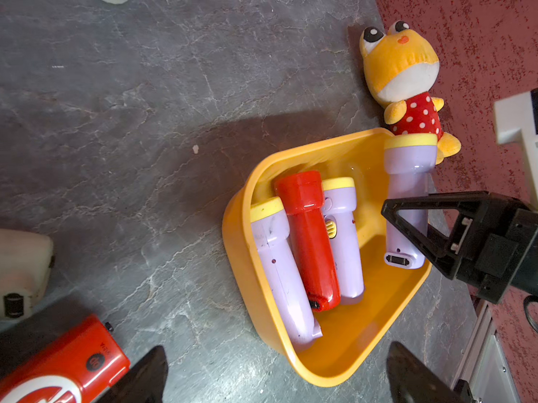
### What distance is the orange storage box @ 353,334 from the robot's fingertips? A rough figure will do.
roughly 0.15 meters

### What's the distance to the red flashlight @ 300,192 from the camera position? A rough figure will do.
It's 0.22 meters away.

### Left of the end effector or right of it, where's the red flashlight @ 300,192?
The answer is right.

